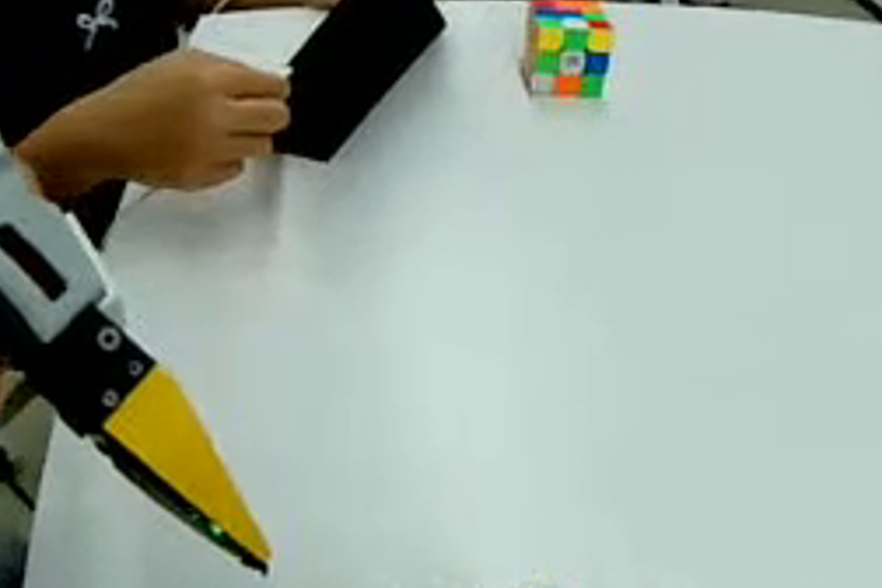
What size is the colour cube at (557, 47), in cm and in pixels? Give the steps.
True size ≈ 6.0 cm
Edges: (527, 45), (611, 52)
Apparent size = √((611 - 527)² + (52 - 45)²) = 84 px
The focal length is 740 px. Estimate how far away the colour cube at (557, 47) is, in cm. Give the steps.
Distance = focal length × true size / apparent size = 740 × 6.0 / 84 = 52.9 cm
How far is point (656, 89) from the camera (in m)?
0.559
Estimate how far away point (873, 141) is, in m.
0.542
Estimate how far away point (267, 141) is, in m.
0.393
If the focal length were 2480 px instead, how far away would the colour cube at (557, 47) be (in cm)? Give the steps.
Distance = focal length × true size / apparent size = 2480 × 6.0 / 84 = 177.1 cm
